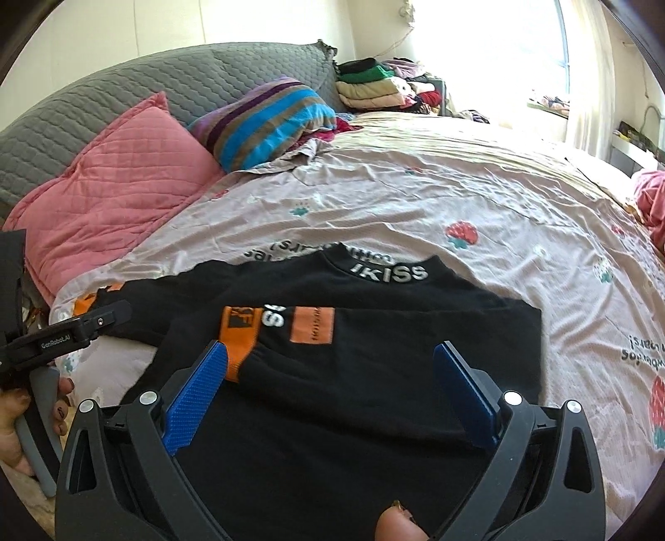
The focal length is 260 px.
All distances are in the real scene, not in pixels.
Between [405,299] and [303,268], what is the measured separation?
13.6cm

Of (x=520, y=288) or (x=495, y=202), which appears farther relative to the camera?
(x=495, y=202)

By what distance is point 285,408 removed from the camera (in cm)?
18.8

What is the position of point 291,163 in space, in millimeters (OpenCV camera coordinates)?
(-110, -310, 670)

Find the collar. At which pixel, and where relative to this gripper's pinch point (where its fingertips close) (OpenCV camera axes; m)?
(389, 273), offset (0.070, -0.037, 0.173)

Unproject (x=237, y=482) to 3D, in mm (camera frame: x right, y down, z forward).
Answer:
(-73, 164, 139)

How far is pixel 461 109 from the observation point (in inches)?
75.37

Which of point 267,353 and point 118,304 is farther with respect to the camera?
point 267,353

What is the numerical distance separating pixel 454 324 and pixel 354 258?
16.0 centimetres

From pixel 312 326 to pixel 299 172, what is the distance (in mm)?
476

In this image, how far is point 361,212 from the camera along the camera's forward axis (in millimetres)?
429

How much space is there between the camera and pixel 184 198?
62.5 cm

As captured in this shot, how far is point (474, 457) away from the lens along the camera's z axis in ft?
0.448

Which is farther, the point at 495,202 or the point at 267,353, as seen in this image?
the point at 495,202

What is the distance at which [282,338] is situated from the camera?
25.2 cm

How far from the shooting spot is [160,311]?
29.1 centimetres

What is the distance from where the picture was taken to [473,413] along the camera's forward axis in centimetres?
6.8

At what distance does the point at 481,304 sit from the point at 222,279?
33.3 centimetres
